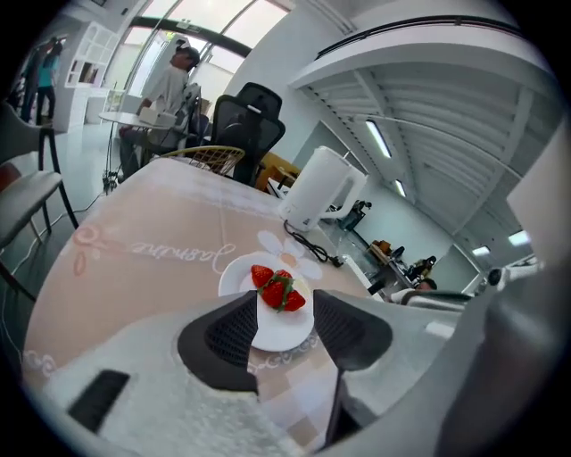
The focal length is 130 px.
### Estimate the real-world distance between the plate at pixel column 272, row 322 and the spot at column 266, row 209. (Unit: mm) A rough figure will do. Just the number.
333

### Estimate the real-world distance between the spot at column 351, row 201 and the spot at column 249, row 203. (Unit: mm) A rough figure will do. Just the number.
312

### Estimate the real-world distance between the spot at column 322, row 119 and the spot at column 391, row 162. (Unit: mm) A rough figure will do. Just the number.
2462

### Estimate the real-world distance between the spot at column 214, row 174 and the spot at column 365, row 124. (Unit: mm) A rough figure will do. Just the number.
3897

### i need the depth for the plate at pixel column 272, row 322
(Unit: mm) A rough figure will do. Just the number.
161

